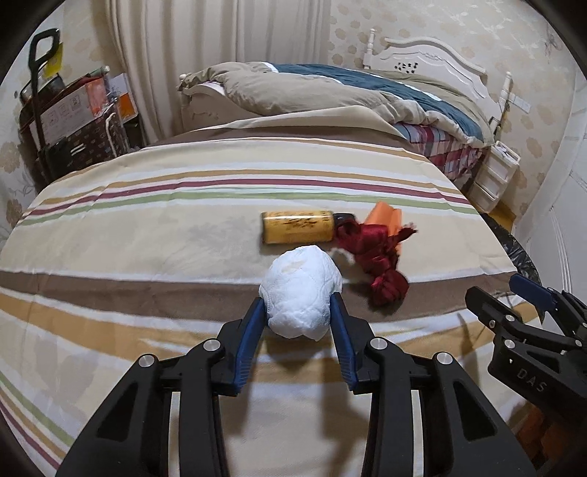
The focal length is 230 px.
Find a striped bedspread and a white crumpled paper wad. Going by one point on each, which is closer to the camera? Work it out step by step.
Striped bedspread: pixel (147, 228), depth ≈ 16.9 cm
White crumpled paper wad: pixel (301, 294), depth ≈ 10.3 cm
Compare the depths: 10.3 < 16.9
Closer to the camera: white crumpled paper wad
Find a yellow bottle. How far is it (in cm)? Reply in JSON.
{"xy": [295, 232], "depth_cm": 15.3}
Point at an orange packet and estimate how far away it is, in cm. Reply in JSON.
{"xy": [385, 218], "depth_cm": 16.5}
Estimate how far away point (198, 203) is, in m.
0.193
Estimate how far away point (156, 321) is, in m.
0.117
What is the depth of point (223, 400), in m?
0.093
